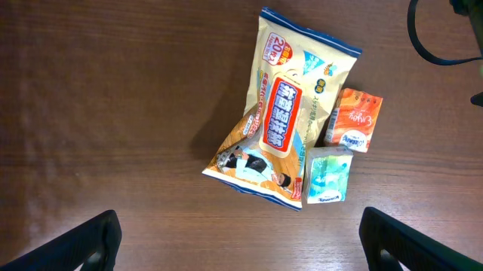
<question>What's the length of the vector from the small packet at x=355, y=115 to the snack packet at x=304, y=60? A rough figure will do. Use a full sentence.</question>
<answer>The distance from the small packet at x=355, y=115 to the snack packet at x=304, y=60 is 96 mm.</answer>
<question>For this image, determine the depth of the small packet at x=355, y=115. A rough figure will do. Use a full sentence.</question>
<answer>As far as I can tell, the small packet at x=355, y=115 is 313 mm from the camera.</answer>
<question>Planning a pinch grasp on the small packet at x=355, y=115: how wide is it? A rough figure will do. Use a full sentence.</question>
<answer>A gripper closing on the small packet at x=355, y=115 needs an opening of about 57 mm.</answer>
